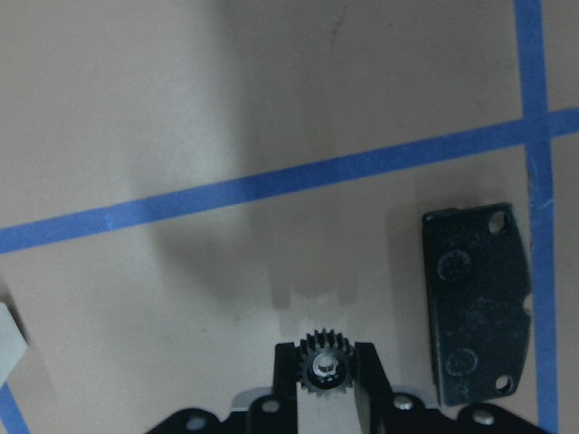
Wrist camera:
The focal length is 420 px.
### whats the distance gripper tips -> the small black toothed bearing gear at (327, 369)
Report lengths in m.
Measured from the fingertips, the small black toothed bearing gear at (327, 369) is 0.007 m away.

